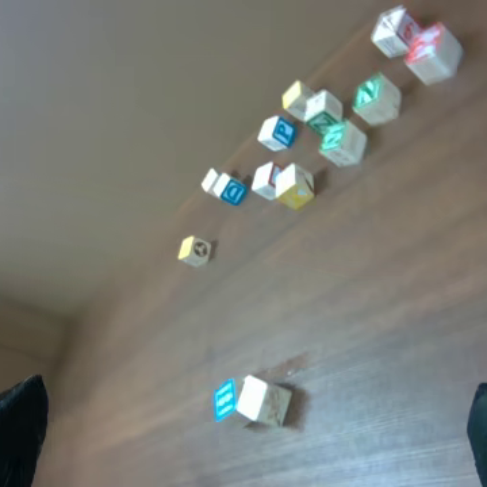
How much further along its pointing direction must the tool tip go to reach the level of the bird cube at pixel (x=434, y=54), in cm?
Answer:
32.1 centimetres.
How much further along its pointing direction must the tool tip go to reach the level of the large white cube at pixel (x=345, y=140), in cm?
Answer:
34.6 centimetres.
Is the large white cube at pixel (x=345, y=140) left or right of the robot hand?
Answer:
Right.
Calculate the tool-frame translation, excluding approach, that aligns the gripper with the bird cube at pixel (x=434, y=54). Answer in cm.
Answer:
14.3 centimetres right / 6.3 centimetres up.
